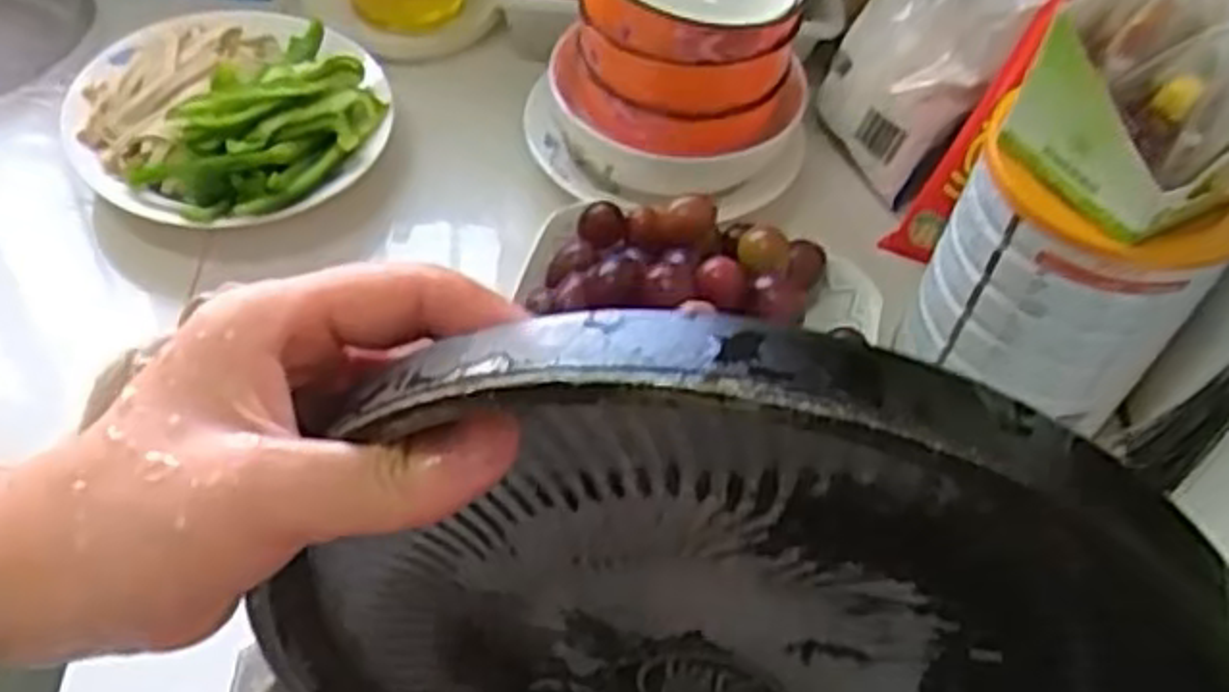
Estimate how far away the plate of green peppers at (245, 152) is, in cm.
70.6
